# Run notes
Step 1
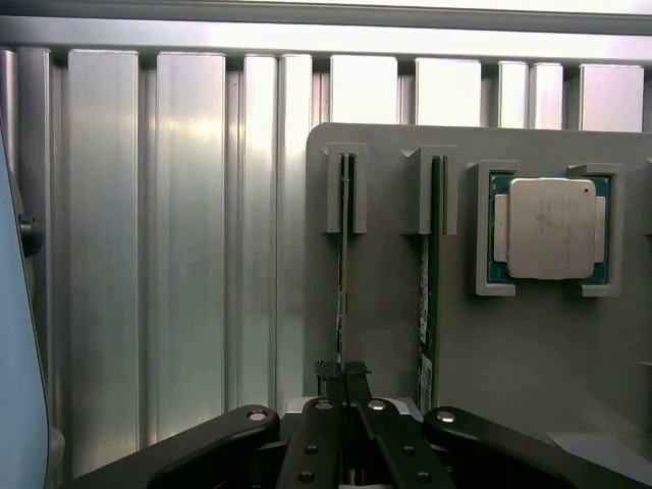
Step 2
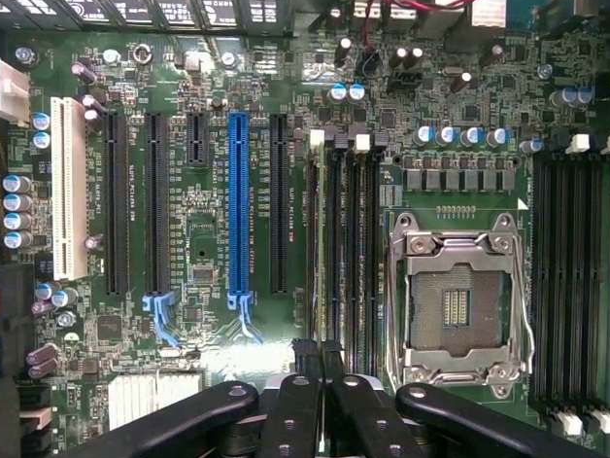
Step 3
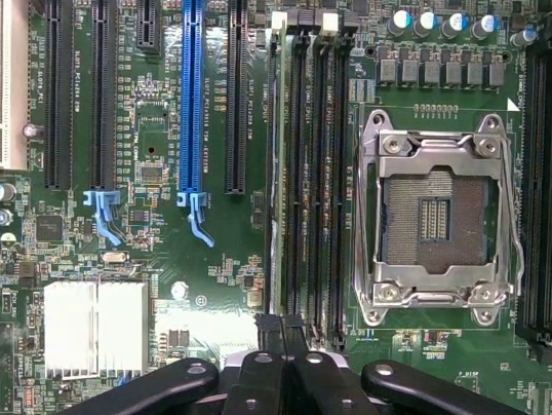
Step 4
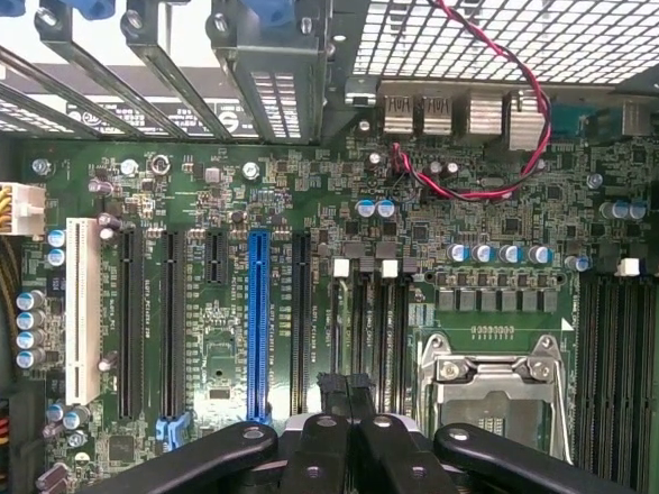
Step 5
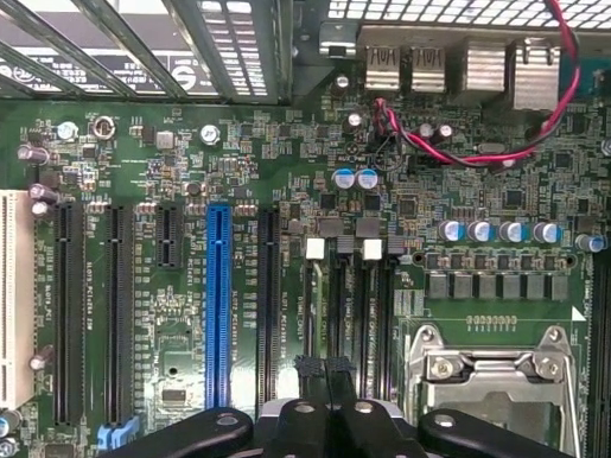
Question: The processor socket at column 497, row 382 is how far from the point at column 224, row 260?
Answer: 124 mm

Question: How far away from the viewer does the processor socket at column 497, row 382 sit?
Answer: 194 mm

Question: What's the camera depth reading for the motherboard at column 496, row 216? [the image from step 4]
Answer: 220 mm

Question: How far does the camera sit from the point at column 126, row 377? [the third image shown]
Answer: 188 mm

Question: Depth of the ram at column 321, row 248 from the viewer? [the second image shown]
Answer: 195 mm

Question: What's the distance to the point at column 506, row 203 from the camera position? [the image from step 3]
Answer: 197 mm

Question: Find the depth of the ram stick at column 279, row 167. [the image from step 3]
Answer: 161 mm

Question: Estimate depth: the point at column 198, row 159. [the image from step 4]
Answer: 213 mm

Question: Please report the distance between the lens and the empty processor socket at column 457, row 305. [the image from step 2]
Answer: 206 mm

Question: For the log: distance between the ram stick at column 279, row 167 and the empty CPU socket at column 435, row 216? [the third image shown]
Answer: 84 mm

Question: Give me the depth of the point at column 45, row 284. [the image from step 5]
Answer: 193 mm

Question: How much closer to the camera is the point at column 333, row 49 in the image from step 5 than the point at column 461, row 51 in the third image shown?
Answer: 26 mm

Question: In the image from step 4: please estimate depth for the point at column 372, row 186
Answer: 217 mm

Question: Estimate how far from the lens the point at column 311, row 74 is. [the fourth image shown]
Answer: 122 mm

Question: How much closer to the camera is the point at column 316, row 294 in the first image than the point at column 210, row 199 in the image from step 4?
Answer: 32 mm

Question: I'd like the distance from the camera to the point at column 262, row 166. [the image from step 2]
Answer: 199 mm

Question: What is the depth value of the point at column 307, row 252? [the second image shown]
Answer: 201 mm

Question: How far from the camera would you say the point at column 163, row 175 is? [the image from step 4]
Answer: 213 mm

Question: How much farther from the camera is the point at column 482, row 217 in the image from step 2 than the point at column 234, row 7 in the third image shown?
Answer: 27 mm

